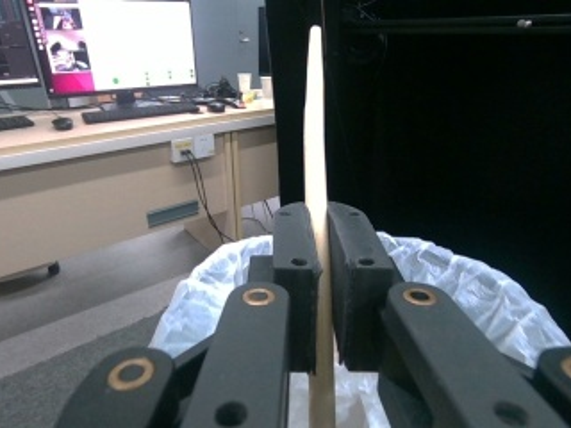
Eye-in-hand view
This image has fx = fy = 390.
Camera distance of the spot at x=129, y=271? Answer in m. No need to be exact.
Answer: Roughly 1.82 metres.
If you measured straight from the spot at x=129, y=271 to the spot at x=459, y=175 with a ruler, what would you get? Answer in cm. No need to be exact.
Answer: Roughly 148 centimetres.
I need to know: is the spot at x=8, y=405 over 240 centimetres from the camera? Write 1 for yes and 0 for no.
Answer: 0
